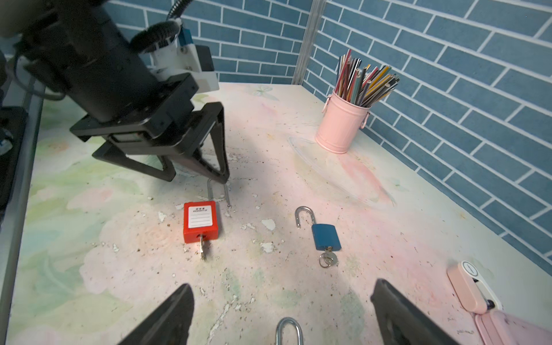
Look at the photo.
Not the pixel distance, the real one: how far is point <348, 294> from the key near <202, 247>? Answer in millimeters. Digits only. 190
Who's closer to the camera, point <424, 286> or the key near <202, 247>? key near <202, 247>
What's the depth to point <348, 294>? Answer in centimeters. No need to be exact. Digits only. 25
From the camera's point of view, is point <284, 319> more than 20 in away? Nope.
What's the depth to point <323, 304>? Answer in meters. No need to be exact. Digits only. 0.23
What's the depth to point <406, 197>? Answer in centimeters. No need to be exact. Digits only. 44
